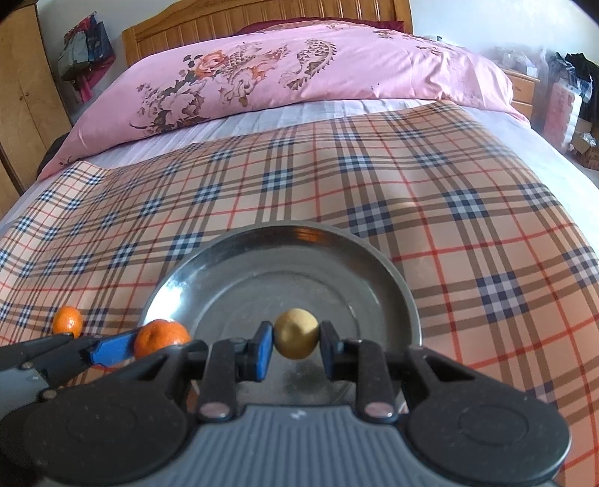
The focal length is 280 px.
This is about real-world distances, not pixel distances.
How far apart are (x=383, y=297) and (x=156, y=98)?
770 mm

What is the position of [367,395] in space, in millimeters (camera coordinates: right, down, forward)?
(17, 33, 62)

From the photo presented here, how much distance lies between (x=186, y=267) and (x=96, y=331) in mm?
134

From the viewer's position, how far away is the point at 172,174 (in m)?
0.415

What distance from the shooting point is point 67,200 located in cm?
47.5

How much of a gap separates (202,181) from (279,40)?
0.583m

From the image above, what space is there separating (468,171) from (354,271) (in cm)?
19.0

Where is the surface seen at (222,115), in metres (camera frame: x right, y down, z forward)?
(-0.199, -0.384, 0.638)

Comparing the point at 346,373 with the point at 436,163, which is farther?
the point at 436,163

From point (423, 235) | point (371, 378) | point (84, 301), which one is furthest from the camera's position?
point (84, 301)

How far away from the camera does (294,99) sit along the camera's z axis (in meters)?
0.618

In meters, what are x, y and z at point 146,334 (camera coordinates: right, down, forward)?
(-0.098, 0.046, 0.156)

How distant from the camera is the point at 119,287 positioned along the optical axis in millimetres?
269

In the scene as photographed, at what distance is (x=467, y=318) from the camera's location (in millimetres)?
183

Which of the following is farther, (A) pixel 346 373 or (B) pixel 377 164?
(B) pixel 377 164

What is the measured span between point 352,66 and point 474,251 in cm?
64.0

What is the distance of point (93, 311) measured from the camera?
0.834 ft

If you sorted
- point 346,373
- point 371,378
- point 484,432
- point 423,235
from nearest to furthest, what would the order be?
point 484,432, point 371,378, point 346,373, point 423,235

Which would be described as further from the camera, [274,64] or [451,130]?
[274,64]

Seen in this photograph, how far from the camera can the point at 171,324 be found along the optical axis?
16.4 cm

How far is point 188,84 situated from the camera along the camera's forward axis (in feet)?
1.944

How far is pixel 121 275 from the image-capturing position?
0.925 ft

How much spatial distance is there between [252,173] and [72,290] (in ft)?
0.990
